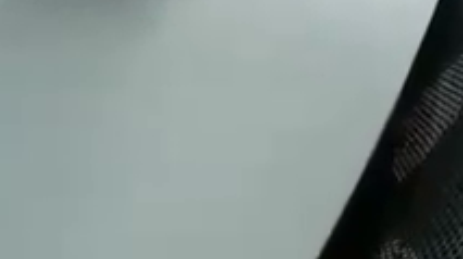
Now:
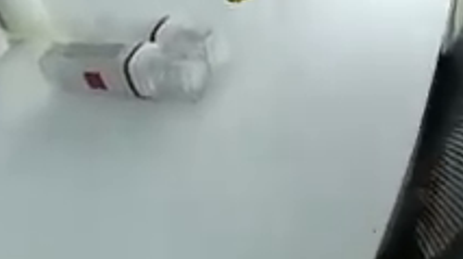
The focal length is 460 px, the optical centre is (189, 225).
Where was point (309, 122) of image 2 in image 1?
[305, 17]
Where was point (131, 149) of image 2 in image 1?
[106, 26]
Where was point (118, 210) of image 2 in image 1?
[84, 87]
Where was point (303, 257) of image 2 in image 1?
[288, 152]
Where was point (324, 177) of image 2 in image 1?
[318, 72]
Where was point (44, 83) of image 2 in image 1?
out of view
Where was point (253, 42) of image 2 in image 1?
out of view
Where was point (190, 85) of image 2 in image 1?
out of view
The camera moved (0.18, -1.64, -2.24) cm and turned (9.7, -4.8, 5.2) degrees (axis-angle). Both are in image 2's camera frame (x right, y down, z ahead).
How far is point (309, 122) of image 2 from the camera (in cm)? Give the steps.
Same point in image 1: (305, 17)
Lens distortion: too large to triangulate
Depth by eye: about 22.9 cm
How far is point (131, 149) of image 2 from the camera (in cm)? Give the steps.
Same point in image 1: (106, 26)
Lens distortion: too large to triangulate
Depth by eye: about 25.5 cm
